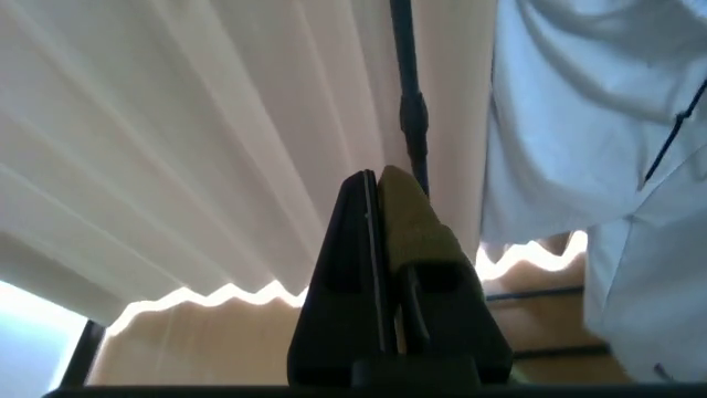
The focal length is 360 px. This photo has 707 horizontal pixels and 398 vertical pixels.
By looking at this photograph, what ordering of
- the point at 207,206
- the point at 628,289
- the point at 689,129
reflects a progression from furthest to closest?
the point at 207,206, the point at 628,289, the point at 689,129

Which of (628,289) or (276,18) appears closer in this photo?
(276,18)

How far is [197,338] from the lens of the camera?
46.57 inches

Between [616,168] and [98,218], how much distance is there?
1015 mm

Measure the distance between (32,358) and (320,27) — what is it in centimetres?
124.5

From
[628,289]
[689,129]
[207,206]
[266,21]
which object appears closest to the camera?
[689,129]

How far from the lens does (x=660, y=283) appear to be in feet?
1.838

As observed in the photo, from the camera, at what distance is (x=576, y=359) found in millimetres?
915

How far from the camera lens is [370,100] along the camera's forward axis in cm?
61.4

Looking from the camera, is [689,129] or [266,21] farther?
[266,21]

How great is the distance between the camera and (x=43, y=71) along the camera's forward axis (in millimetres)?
548

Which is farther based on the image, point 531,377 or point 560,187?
point 531,377

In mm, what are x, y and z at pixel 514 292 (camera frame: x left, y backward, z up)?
(-480, -1044, -273)

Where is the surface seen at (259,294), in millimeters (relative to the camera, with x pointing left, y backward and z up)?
(303, -1202, -321)

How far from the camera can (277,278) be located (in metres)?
1.114

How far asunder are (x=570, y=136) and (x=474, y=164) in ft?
0.799

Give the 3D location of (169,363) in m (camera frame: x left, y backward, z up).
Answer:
(0.582, -1.156, -0.533)

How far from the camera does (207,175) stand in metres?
0.739

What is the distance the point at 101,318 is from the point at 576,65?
1.420 meters

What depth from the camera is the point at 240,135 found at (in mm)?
667

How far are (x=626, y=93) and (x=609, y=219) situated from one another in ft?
0.602

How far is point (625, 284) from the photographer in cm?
60.8

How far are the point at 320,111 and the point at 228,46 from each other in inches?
6.75
